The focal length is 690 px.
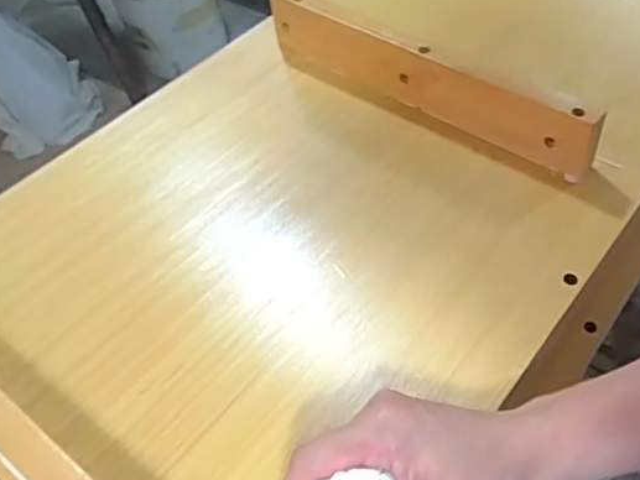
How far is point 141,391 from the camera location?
0.42 metres

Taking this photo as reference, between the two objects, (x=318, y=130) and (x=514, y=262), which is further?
(x=318, y=130)

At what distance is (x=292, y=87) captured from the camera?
59.5cm

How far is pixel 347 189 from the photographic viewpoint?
517 mm

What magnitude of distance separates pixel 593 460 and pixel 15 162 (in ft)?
5.34

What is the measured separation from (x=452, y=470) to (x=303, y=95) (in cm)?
36.9

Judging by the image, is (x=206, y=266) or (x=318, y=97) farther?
(x=318, y=97)

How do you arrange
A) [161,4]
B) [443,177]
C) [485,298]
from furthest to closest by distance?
1. [161,4]
2. [443,177]
3. [485,298]

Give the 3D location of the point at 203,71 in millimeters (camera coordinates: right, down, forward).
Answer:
(-103, -151, 621)

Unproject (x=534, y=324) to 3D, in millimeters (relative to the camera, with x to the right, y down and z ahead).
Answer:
(138, 55, 436)

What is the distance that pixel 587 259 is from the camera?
1.480 feet

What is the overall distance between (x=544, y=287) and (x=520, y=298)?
0.02m

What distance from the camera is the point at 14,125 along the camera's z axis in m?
1.63

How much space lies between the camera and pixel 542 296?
1.466 feet

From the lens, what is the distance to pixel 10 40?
1464mm

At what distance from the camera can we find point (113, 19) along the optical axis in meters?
1.90

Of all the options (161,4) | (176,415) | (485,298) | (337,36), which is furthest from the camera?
(161,4)

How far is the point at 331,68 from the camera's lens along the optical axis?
2.006ft

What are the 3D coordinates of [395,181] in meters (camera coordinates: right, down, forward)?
(0.058, -0.045, 0.521)

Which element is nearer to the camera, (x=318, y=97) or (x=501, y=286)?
(x=501, y=286)

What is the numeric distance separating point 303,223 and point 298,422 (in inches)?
6.02

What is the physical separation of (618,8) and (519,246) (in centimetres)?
39.6

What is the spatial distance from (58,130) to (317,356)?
140.3 cm
